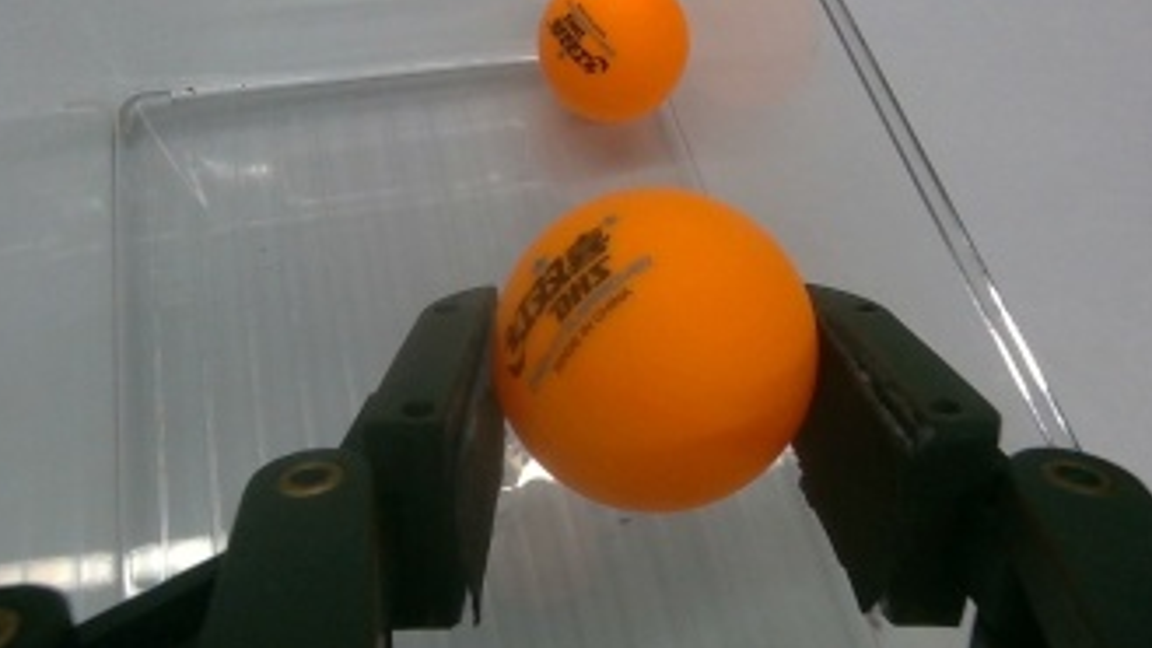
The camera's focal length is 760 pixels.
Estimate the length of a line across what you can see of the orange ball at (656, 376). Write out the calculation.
Actual size ≈ 3.4 cm
Opposite edges: (656, 190), (656, 509)
Size in the image = 509 - 190 = 319 px
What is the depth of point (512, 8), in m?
0.240
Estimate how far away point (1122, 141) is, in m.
0.252
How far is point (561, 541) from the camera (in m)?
0.173
